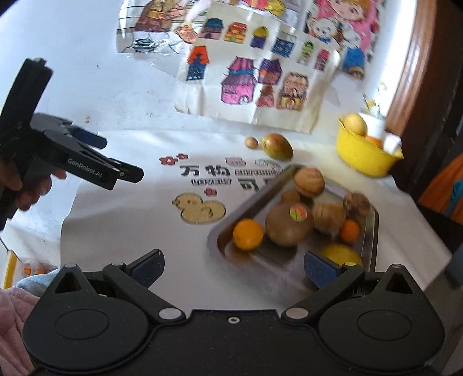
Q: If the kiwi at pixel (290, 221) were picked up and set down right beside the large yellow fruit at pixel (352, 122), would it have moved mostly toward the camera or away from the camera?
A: Away from the camera.
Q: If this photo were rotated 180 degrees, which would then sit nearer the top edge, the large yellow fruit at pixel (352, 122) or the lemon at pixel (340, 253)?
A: The lemon.
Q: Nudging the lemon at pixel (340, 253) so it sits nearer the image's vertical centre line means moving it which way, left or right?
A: Left.
